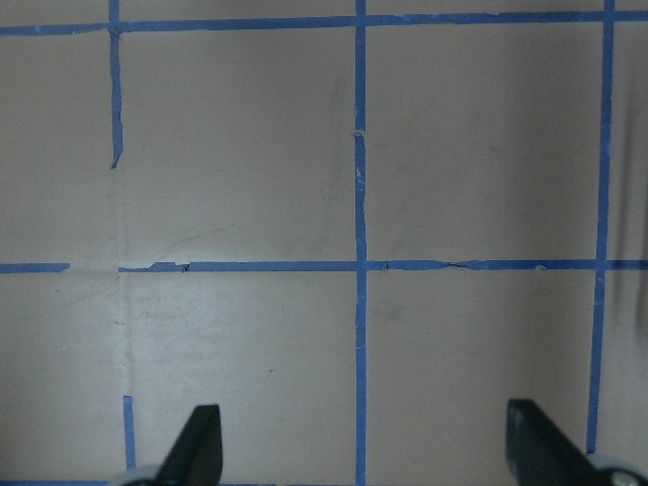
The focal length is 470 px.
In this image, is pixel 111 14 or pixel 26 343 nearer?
pixel 111 14

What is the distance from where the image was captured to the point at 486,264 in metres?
0.473

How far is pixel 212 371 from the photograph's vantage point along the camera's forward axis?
49.3 cm

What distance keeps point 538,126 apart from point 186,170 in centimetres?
35.0

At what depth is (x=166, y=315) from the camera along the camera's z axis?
489 mm

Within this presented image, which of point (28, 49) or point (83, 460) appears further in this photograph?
point (83, 460)

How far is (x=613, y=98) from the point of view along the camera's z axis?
45.4cm

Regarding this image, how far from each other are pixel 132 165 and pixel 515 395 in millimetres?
457

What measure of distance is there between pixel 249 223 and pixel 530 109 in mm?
298

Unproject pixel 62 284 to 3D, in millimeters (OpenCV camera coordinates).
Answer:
(-275, 43, 490)

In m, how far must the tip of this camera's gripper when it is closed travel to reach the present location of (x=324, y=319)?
0.325

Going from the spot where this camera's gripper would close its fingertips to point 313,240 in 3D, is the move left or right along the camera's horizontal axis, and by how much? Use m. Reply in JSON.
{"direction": "left", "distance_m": 0.025}

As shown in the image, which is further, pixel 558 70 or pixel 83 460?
pixel 83 460

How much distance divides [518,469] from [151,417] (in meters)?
0.453

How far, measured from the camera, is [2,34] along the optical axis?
468 mm

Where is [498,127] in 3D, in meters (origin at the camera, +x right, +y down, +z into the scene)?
(0.169, -0.113, 0.460)

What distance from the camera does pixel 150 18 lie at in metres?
0.462

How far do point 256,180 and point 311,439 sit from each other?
0.908 ft

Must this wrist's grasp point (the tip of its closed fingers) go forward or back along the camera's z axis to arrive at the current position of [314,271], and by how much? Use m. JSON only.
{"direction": "forward", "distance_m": 0.320}

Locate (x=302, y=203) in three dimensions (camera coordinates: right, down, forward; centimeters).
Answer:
(-2.4, -4.0, 47.4)

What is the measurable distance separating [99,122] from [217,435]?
42.5 cm

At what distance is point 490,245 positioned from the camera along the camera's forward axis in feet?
1.546

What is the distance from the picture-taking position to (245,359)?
19.32 inches

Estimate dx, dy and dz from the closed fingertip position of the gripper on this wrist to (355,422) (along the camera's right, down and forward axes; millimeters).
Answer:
(19, 130, 333)

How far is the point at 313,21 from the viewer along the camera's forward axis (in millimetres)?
458
